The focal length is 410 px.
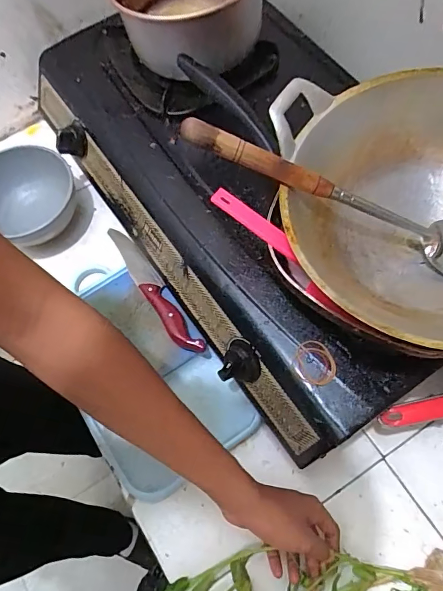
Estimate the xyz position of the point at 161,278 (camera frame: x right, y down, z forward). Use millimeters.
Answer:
(-83, -23, 593)

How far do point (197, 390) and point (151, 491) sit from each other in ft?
0.453

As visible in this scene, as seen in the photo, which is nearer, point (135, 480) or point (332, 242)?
point (332, 242)

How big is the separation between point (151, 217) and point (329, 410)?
13.10 inches

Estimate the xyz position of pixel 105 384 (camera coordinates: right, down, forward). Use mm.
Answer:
(-93, 72, 332)

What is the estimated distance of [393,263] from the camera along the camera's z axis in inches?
17.50

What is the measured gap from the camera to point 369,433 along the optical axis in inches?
20.22

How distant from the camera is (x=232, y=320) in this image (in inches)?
19.37

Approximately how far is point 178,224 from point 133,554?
97.6 centimetres

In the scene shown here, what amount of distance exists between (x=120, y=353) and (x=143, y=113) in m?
0.394

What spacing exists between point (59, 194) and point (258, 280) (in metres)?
0.389

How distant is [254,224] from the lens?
0.422 m

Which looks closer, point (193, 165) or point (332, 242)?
point (332, 242)

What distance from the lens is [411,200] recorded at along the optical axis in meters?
0.463

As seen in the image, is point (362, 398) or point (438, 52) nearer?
point (362, 398)

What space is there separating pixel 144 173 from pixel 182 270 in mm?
139

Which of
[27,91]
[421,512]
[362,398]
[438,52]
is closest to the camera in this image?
[362,398]

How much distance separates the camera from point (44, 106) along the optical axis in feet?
2.270

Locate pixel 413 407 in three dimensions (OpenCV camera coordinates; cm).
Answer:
(21.4, 12.5, 44.2)

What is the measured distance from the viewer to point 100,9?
2.177 ft

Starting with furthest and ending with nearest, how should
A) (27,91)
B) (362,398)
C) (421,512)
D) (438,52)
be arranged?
(27,91)
(438,52)
(421,512)
(362,398)

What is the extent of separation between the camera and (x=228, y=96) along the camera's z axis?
0.486 meters

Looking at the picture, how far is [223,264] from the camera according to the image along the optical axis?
0.502 metres
